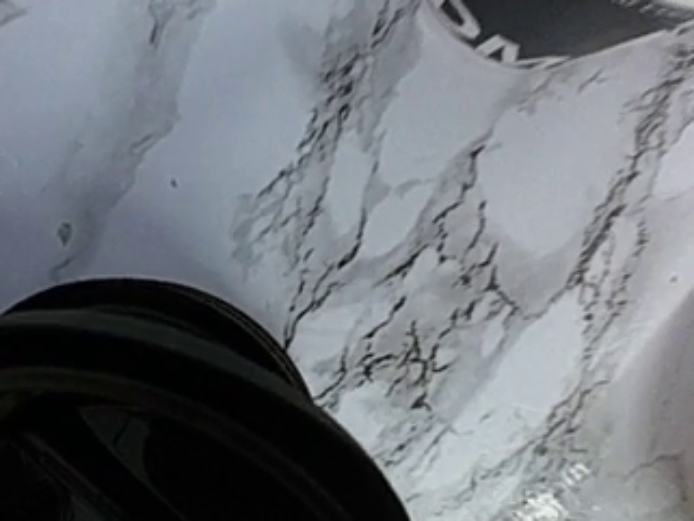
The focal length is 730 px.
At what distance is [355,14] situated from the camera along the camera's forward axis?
210 mm

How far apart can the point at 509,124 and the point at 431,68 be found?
0.030 meters

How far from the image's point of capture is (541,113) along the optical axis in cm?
22.1

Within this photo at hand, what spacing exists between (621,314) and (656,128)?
0.211 ft

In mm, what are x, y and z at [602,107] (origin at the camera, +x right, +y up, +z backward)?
(84, 50, -226)

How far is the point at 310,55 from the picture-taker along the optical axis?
0.207 meters

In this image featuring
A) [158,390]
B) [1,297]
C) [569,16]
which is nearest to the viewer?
[158,390]

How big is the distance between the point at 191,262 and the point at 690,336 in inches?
6.53

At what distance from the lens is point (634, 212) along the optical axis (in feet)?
0.746

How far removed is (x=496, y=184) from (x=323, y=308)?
64 millimetres

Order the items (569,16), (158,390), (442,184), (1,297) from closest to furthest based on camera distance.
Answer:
(158,390)
(569,16)
(1,297)
(442,184)

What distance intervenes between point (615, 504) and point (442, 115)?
0.461ft

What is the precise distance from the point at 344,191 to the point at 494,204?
46 mm

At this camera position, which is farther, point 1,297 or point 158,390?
point 1,297

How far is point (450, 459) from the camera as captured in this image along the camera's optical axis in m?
0.214

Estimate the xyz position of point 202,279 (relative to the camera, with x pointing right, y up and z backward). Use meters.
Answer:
(-0.040, -0.006, -0.201)

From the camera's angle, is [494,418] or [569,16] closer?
[569,16]

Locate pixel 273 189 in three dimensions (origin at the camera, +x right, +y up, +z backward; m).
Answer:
(-0.021, 0.020, -0.205)

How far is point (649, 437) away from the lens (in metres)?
0.228

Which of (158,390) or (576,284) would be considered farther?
(576,284)

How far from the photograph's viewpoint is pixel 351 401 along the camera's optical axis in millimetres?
208

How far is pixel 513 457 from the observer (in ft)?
0.716

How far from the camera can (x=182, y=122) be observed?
7.86 inches
